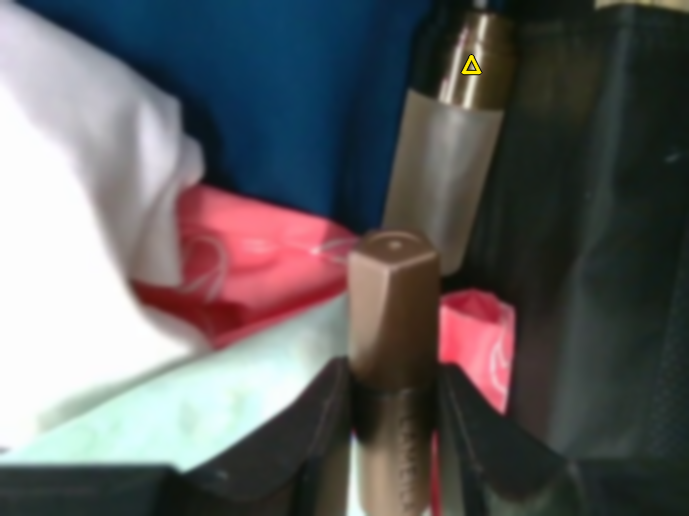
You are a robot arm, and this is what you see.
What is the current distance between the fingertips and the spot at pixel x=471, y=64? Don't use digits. four inches
